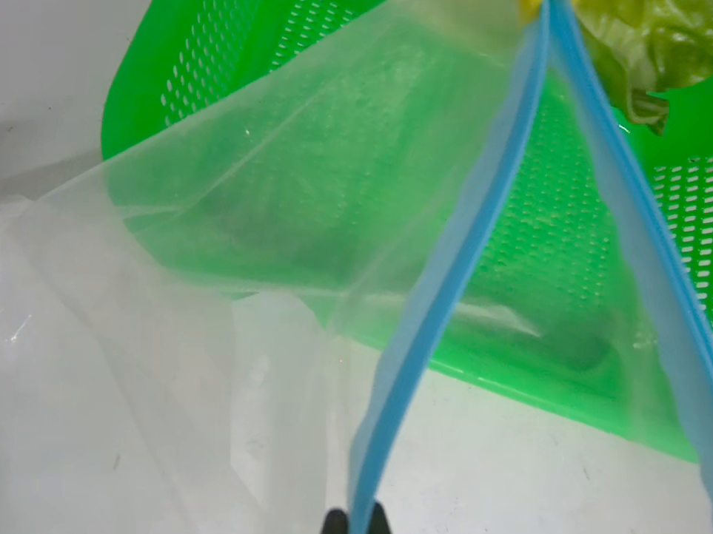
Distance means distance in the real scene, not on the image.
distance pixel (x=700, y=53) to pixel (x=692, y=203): 185 millimetres
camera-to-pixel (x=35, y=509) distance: 256 millimetres
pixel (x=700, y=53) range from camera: 200 millimetres
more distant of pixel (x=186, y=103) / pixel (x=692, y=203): Pixel (x=692, y=203)
